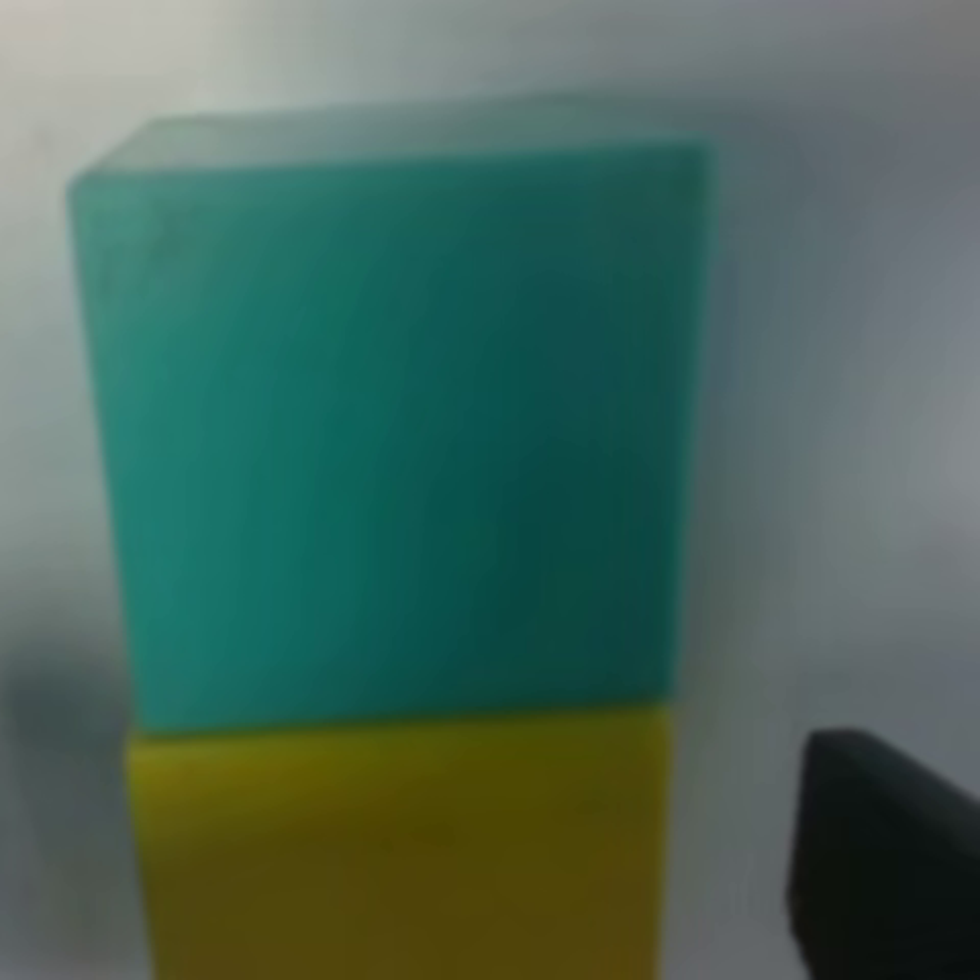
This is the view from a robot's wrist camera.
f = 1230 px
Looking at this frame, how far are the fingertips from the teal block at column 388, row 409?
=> roughly 4.9 centimeters
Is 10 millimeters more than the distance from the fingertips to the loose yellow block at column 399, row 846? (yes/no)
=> no
